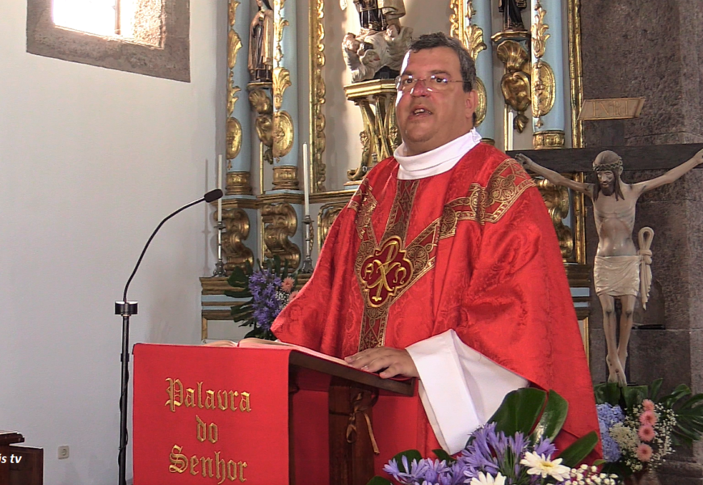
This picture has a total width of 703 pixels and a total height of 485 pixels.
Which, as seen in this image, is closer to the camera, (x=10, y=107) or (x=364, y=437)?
(x=364, y=437)

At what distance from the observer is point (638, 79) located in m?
4.87

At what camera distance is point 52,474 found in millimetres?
5258

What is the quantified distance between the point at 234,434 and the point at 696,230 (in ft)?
11.2

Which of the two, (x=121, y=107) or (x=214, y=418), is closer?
(x=214, y=418)

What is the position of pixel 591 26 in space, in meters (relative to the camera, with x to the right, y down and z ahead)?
(1.29, -1.16, 4.92)

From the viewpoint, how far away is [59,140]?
539 centimetres

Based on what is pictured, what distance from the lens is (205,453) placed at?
203 cm

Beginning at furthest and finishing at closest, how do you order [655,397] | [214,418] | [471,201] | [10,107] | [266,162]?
[266,162], [10,107], [655,397], [471,201], [214,418]

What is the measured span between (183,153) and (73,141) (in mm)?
807

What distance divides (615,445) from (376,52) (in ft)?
9.15

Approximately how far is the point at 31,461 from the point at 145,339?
2.58 m

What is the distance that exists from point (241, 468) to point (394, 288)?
0.86 m

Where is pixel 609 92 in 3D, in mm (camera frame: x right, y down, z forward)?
(1381, -802, 4914)

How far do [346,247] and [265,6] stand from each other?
3651 millimetres

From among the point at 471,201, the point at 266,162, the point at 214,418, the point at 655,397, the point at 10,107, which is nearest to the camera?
the point at 214,418

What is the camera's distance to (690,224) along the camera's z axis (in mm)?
4668

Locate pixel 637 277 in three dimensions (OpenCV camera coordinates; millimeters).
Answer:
(1336, 164, 4297)

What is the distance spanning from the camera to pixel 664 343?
4648mm

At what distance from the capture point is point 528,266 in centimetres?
240

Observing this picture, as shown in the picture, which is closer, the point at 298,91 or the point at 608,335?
the point at 608,335

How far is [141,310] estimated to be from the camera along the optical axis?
5742 mm

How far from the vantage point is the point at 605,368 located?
15.5 feet
